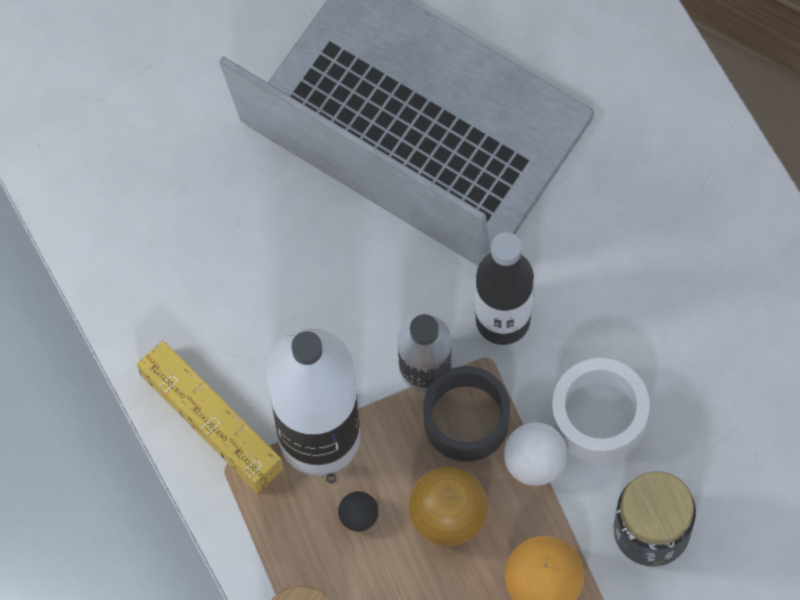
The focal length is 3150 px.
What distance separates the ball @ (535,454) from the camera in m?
The distance between the lens and the ball @ (535,454) is 3.29 m.
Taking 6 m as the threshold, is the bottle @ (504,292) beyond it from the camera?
No
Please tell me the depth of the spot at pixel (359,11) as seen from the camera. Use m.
The camera is separated from the spot at pixel (359,11) by 3.51 m.
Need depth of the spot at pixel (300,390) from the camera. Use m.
Seen from the camera, the spot at pixel (300,390) lies at a depth of 3.11 m.
